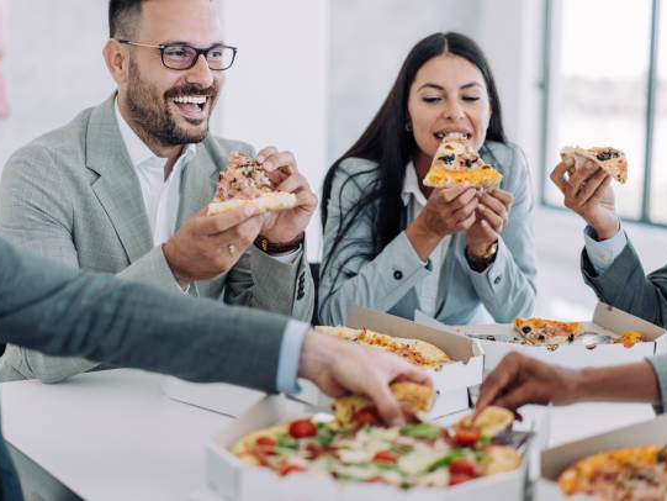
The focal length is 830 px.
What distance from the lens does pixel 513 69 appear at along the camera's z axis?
737cm

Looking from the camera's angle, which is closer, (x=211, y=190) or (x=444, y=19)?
(x=211, y=190)

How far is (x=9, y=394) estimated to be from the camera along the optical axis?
6.33ft

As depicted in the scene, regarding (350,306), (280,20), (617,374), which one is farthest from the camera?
(280,20)

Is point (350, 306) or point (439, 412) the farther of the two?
point (350, 306)

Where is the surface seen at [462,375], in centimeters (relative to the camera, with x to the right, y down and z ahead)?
(27, 26, 175)

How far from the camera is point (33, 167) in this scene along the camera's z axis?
2.31 m

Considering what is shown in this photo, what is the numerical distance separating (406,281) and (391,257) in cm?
9

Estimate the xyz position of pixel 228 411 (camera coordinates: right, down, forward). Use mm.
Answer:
(-227, 349, 1803)

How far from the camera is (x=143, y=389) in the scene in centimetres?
195

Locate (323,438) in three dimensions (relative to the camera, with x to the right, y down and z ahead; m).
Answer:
(-0.02, 0.30, 1.32)

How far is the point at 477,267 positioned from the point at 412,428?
4.53 ft

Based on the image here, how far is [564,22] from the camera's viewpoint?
7486mm

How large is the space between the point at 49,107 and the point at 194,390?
3.71m

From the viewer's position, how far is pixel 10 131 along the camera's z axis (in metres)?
4.93

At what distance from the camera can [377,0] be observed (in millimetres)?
6596

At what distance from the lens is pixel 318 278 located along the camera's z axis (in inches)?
112

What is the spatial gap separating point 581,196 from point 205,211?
3.82 ft

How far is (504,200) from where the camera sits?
2.58 m

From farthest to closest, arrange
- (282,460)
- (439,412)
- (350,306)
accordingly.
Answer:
1. (350,306)
2. (439,412)
3. (282,460)

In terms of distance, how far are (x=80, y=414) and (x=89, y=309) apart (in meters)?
0.40

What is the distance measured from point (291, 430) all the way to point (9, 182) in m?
1.37

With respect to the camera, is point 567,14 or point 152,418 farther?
point 567,14
